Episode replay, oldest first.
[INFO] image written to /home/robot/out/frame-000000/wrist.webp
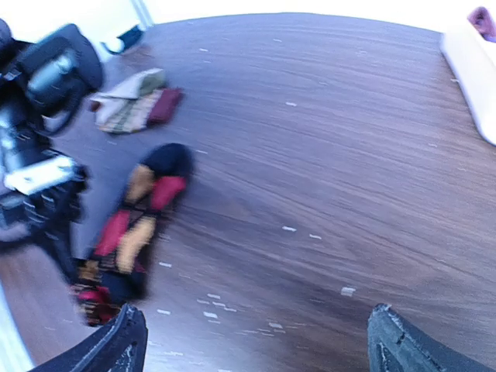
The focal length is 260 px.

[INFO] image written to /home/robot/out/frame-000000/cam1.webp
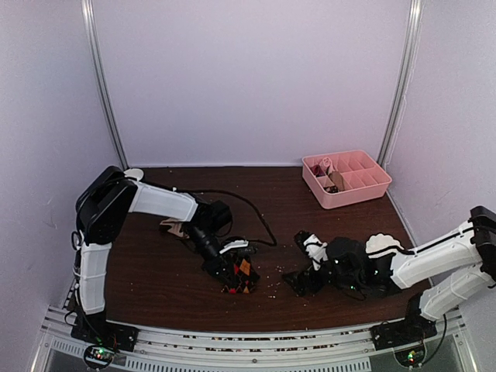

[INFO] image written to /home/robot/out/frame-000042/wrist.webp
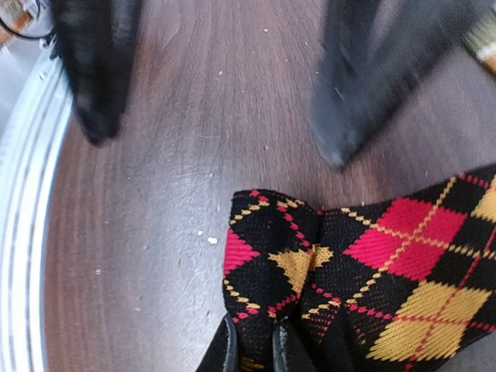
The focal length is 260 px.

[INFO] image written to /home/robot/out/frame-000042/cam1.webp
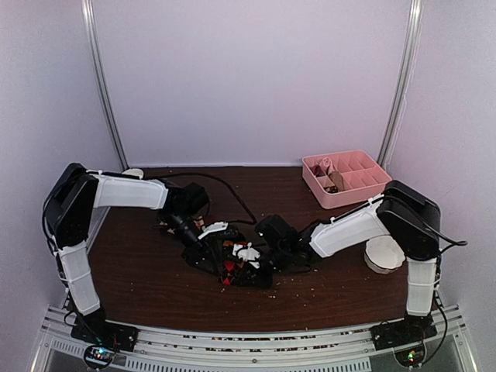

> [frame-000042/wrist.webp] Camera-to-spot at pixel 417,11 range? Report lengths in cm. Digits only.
3.5
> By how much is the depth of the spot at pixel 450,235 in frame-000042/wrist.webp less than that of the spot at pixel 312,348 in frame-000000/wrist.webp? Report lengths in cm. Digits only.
6.1
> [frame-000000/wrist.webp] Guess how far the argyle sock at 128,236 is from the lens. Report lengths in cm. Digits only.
22.6
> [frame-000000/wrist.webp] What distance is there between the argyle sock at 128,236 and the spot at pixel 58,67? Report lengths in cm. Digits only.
16.3
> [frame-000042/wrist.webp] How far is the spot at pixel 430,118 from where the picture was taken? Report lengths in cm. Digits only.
11.5
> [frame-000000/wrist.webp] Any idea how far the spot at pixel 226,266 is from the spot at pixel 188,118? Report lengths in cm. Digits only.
20.0
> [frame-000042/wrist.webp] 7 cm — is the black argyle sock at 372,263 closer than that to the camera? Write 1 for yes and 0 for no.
0
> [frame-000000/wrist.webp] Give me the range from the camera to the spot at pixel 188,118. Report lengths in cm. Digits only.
32.1
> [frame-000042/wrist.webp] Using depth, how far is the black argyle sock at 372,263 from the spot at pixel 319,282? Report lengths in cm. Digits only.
2.2
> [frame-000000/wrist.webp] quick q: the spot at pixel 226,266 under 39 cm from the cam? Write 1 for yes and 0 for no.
1
